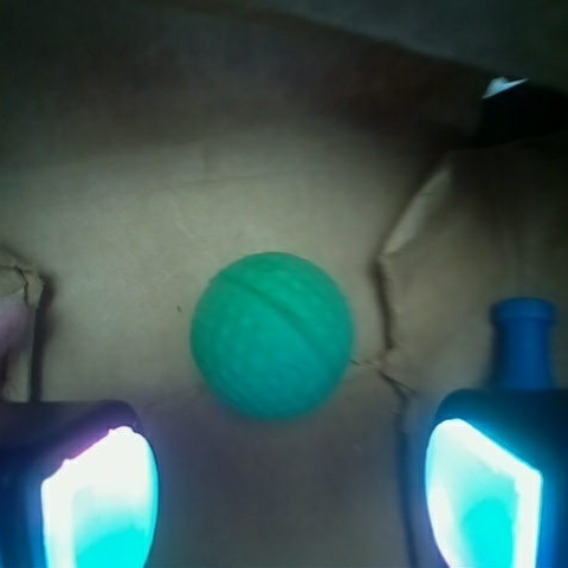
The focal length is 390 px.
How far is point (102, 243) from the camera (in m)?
0.113
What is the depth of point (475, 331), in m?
0.133
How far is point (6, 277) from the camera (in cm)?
10.5
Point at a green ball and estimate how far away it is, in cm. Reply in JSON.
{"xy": [270, 335], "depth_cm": 8.8}
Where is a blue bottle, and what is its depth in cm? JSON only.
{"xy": [523, 337], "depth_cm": 12.3}
